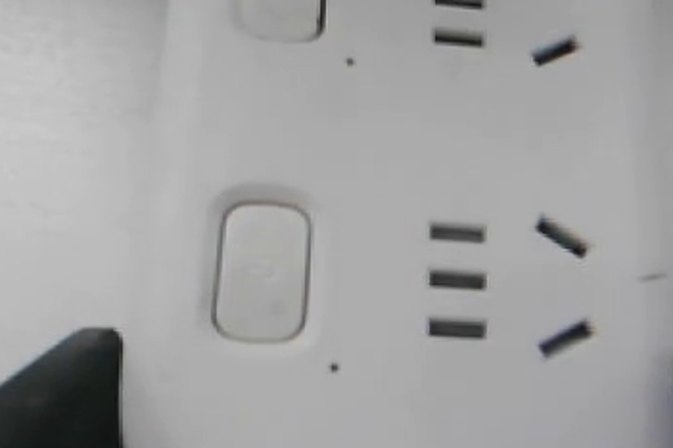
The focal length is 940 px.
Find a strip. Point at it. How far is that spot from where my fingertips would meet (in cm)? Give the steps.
Where the fingertips would meet: pixel (414, 434), depth ≈ 12.0 cm
Strip: pixel (405, 420), depth ≈ 11.1 cm
Forward = object depth - fingertip depth = 11.1 - 12.0 = -0.9 cm
Right of the fingertips ≈ -0.1 cm
Down from the fingertips ≈ -0.4 cm
Total distance = √(forward² + right² + down²) = √((-0.9)² + (-0.1)² + (-0.4)²) = 1.0 cm
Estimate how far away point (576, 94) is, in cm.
13.3
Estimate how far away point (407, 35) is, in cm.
13.2
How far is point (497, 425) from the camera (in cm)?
11.2
